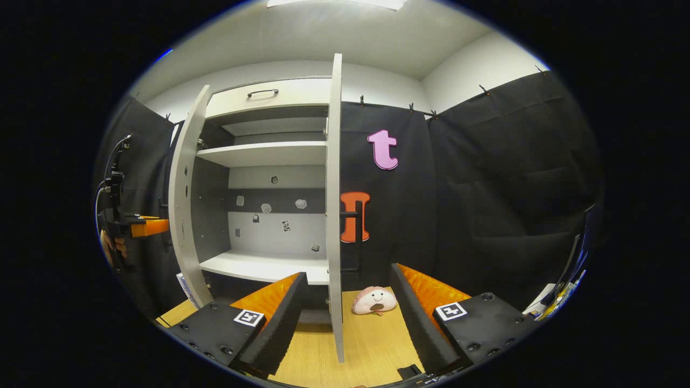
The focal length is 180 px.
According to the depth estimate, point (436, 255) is 0.969 m from the camera.
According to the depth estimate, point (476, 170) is 0.757 m from the camera.
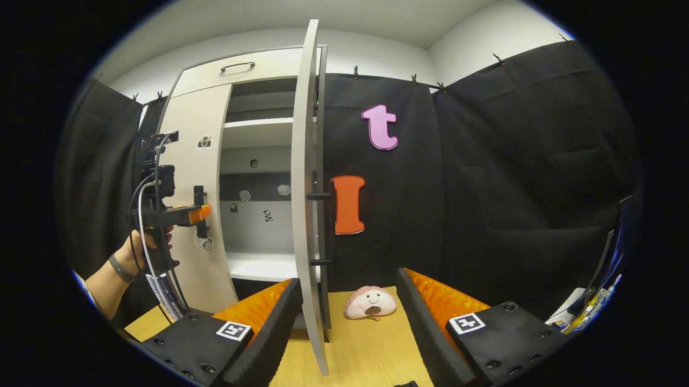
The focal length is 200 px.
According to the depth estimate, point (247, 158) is 0.738 m from the camera.
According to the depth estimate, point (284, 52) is 0.466 m from the camera.
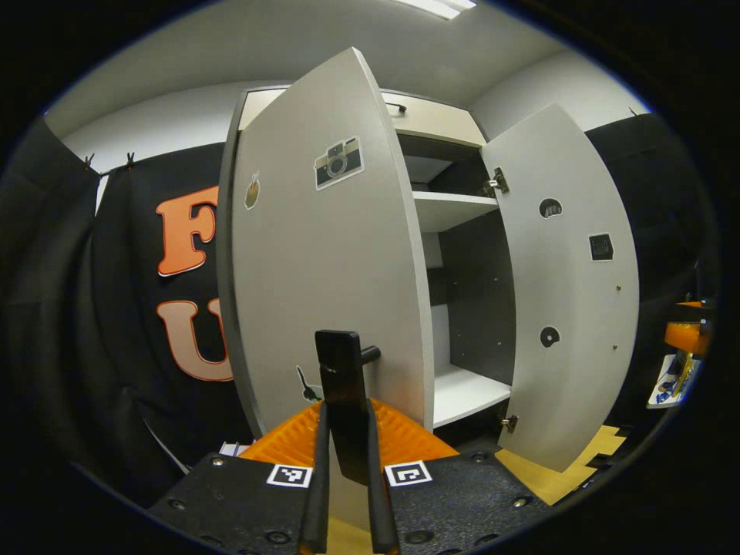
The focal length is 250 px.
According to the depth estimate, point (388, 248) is 0.112 m from the camera.
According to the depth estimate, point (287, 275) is 0.146 m from the camera.
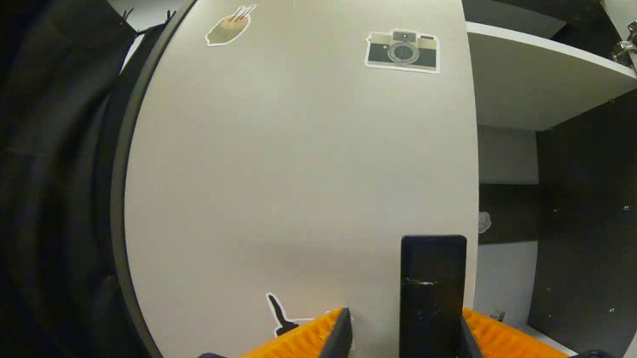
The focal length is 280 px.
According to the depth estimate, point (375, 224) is 0.148 m from the camera.
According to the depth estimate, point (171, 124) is 0.179 m from the camera.
